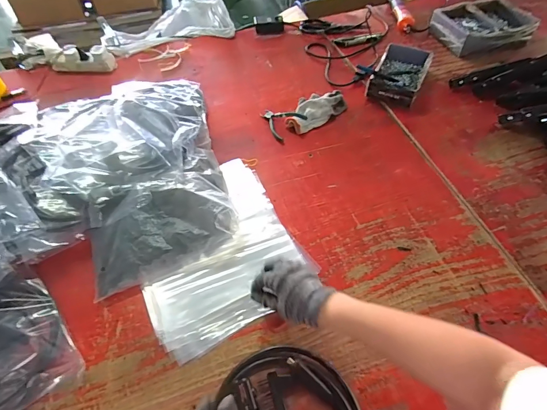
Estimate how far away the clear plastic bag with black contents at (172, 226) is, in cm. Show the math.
Edge pixels: (91, 252), (231, 203)
True span ≈ 28.0 cm
Span in the image = √((231 - 91)² + (252 - 203)²) = 148 px
Focal length ≈ 340 px
Distance = focal length · true span / span in the image = 340 · 28.0 / 148 = 64.3 cm
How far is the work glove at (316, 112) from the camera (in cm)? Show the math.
Edge pixels: (285, 124), (344, 98)
True span ≈ 16.0 cm
Span in the image = √((344 - 285)² + (124 - 98)²) = 64 px
Distance = focal length · true span / span in the image = 340 · 16.0 / 64 = 85.0 cm
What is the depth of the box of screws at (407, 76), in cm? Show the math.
Edge pixels: (409, 46), (387, 102)
True span ≈ 15.8 cm
Span in the image = √((409 - 387)² + (102 - 46)²) = 60 px
Distance = focal length · true span / span in the image = 340 · 15.8 / 60 = 89.5 cm
